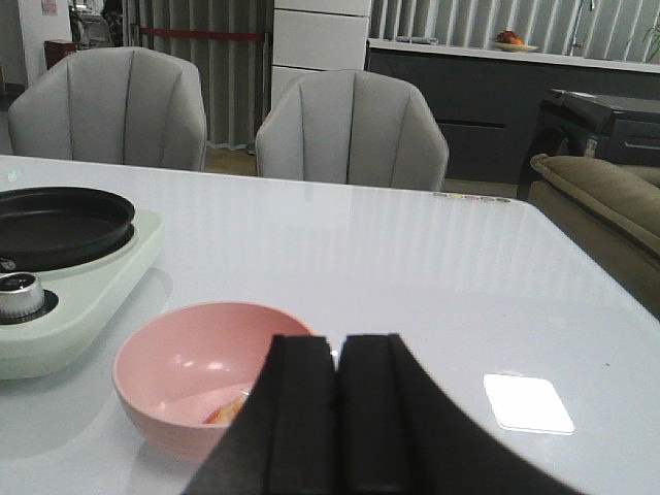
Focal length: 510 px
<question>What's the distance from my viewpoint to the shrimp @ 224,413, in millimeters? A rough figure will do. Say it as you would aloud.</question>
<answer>Three hundred forty-seven millimetres</answer>
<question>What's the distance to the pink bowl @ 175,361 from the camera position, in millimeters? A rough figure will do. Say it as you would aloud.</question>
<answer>Three hundred seventy-eight millimetres</answer>
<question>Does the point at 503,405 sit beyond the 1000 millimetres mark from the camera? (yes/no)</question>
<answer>No</answer>
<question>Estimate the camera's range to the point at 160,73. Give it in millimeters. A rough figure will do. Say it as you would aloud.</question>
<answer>One thousand two hundred ninety-four millimetres</answer>
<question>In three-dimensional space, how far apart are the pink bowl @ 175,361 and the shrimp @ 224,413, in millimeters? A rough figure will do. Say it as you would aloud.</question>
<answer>Sixty millimetres</answer>
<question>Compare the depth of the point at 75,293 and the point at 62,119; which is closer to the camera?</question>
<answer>The point at 75,293</answer>
